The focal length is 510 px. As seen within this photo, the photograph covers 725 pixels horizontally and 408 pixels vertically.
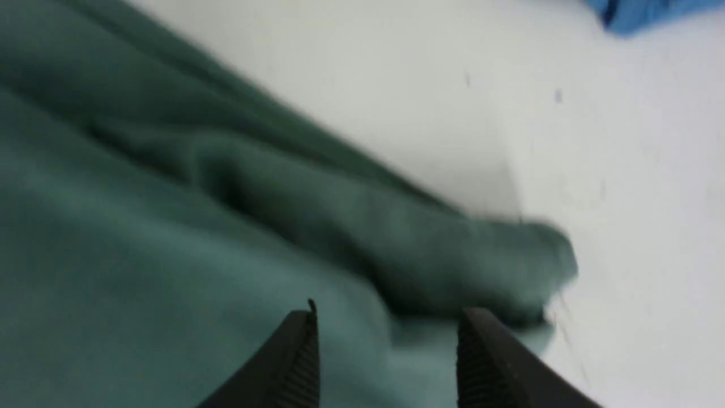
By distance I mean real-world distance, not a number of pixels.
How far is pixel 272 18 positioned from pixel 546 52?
14.2 centimetres

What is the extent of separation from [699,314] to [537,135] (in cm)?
11.4

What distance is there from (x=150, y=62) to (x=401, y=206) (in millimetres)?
133

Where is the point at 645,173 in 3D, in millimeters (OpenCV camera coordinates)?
(136, -20, 259)

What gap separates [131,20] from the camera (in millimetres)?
247

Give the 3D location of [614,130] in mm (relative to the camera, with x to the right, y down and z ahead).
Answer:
(123, -42, 263)

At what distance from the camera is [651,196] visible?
0.26 meters

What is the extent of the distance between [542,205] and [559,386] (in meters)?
0.18

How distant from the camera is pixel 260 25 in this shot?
25.7 centimetres

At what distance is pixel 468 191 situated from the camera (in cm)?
24.7

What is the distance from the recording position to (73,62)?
9.19 inches

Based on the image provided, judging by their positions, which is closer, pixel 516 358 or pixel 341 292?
pixel 516 358

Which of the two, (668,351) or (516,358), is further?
(668,351)

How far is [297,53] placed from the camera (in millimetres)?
255

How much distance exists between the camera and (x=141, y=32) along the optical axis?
246mm

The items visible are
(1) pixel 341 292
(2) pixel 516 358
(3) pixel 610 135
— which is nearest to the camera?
(2) pixel 516 358

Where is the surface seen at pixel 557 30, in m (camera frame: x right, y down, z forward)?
(0.097, -0.097, 0.274)

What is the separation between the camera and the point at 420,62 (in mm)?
261

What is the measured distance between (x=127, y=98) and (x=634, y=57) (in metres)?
0.26

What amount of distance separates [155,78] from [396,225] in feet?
0.43

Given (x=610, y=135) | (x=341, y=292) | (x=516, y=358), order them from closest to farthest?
1. (x=516, y=358)
2. (x=341, y=292)
3. (x=610, y=135)

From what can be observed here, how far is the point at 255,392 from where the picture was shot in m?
0.08
